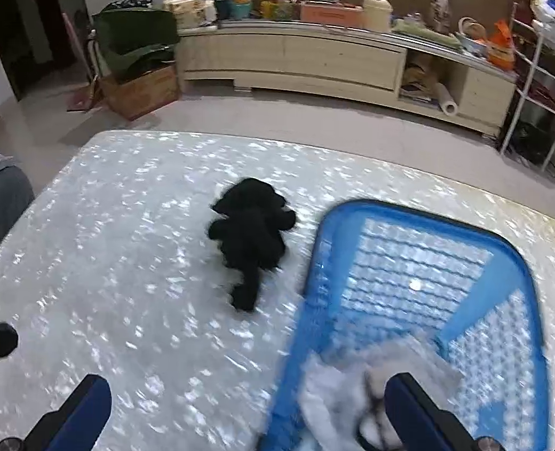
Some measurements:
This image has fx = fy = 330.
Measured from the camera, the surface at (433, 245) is 0.240 m away.
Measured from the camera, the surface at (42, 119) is 1.741 m away.
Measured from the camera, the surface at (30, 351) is 0.275 m away.
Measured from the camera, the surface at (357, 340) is 0.298 m away.
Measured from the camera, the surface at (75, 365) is 0.270 m away.
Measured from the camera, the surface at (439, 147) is 1.358 m away.
